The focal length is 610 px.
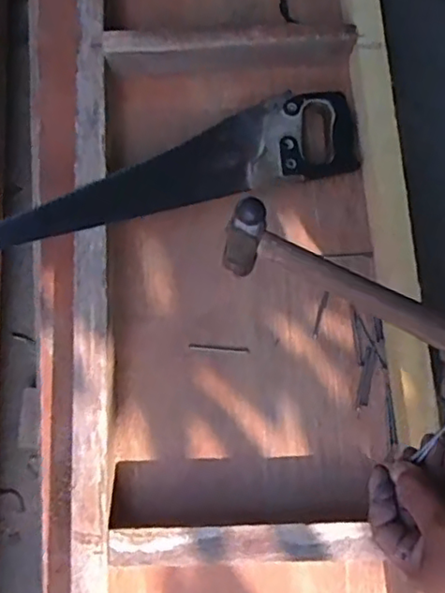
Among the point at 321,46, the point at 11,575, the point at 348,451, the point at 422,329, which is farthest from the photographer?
the point at 11,575

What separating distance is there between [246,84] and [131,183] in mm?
218

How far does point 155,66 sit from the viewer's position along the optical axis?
0.79 meters

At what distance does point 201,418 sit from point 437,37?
3.212 feet

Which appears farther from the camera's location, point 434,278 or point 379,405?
point 434,278

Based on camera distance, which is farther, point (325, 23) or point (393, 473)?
point (325, 23)

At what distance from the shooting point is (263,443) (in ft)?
2.37

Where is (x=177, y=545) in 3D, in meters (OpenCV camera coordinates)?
(-0.047, 0.259, 0.643)

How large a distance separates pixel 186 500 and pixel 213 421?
0.10 m

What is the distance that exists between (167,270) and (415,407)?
0.34 m

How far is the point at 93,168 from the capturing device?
748mm

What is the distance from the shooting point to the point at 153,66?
79.2 cm

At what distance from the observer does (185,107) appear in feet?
2.71

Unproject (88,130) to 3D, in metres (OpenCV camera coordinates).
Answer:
(-0.166, -0.206, 0.752)

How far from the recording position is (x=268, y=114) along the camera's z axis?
30.77 inches

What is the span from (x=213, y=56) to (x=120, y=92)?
130 mm

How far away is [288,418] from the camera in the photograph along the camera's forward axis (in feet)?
2.39

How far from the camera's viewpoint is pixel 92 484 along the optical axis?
0.66 m

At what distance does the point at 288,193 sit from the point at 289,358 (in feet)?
0.69

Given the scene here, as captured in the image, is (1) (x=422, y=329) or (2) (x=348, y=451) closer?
(1) (x=422, y=329)

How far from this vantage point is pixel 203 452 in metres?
0.72

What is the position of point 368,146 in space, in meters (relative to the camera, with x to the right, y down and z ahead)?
(0.190, -0.195, 0.792)

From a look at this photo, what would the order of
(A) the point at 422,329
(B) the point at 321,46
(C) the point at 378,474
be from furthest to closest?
(B) the point at 321,46 → (C) the point at 378,474 → (A) the point at 422,329
